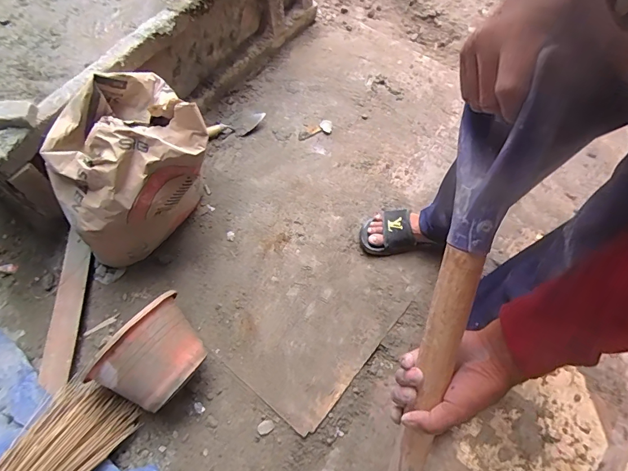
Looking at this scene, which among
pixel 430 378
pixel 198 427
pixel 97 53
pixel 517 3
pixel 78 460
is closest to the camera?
pixel 517 3

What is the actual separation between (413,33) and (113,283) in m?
1.225

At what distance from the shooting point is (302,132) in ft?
3.840

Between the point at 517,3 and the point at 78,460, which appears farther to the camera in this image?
the point at 78,460

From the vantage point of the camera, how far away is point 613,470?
861 mm

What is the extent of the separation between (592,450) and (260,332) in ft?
2.502

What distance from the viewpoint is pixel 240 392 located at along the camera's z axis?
0.869m

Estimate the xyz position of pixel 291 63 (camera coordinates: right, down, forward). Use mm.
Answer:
(-76, -567, 1270)

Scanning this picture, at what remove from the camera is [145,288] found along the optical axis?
95.5cm

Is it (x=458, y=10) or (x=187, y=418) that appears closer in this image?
(x=187, y=418)

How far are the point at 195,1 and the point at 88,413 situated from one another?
0.928 m

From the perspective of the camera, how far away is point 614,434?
0.890m

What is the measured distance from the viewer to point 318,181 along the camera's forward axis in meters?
1.102

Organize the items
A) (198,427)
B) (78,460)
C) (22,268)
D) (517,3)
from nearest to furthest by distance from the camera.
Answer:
(517,3)
(78,460)
(198,427)
(22,268)

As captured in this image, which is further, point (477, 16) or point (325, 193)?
point (477, 16)

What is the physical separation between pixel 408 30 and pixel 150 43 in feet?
2.874

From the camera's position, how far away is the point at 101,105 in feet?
2.338

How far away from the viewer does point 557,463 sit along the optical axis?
862 millimetres

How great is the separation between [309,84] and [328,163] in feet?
1.019

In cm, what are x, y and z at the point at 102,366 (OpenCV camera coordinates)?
(-39.3, 24.4, 70.3)

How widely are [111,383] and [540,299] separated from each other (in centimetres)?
72.2

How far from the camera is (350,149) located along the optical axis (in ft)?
3.769

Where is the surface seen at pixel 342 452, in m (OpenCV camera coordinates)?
(0.059, 0.466, 0.845)
